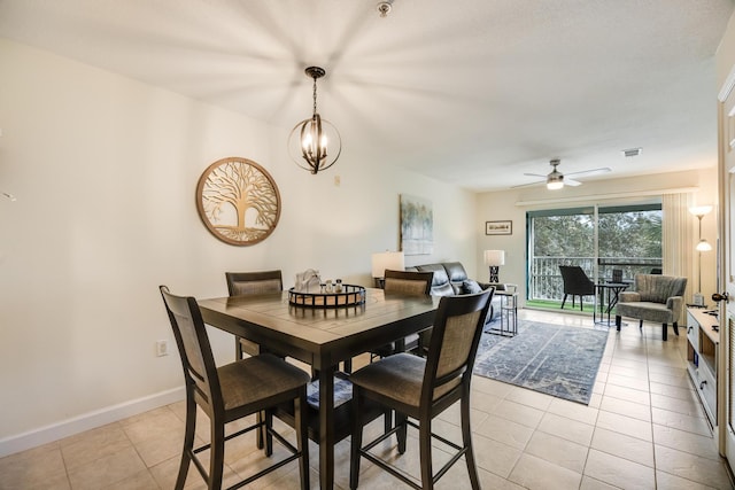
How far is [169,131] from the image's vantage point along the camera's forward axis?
8.39 ft

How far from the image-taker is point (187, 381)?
5.10 ft

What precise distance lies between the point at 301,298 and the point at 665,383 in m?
3.30

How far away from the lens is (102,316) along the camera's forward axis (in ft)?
7.43

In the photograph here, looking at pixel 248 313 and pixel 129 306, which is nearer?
pixel 248 313

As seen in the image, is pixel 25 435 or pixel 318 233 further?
pixel 318 233

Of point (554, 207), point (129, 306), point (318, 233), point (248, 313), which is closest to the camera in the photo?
point (248, 313)

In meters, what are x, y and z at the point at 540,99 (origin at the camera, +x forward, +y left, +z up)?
(2.64, -1.39, 1.17)

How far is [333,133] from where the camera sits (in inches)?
136

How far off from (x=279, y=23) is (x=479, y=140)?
2.58 m

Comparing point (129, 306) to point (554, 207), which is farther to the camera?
point (554, 207)

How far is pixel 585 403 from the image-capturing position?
257 cm

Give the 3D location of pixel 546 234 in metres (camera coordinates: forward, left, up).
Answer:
(6.61, -3.59, 0.21)

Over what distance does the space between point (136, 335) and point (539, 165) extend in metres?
5.06

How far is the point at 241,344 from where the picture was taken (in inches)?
88.6

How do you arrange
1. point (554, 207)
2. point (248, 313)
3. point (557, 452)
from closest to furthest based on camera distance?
point (248, 313), point (557, 452), point (554, 207)

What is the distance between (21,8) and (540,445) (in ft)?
12.3

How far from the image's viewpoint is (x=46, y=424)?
80.8 inches

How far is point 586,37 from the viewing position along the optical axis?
6.09 feet

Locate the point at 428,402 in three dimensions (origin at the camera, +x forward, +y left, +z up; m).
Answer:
(1.33, -0.25, -0.64)

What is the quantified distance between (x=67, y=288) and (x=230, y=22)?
1.95m

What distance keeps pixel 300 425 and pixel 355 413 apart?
26cm

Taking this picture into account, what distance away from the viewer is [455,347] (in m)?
1.40
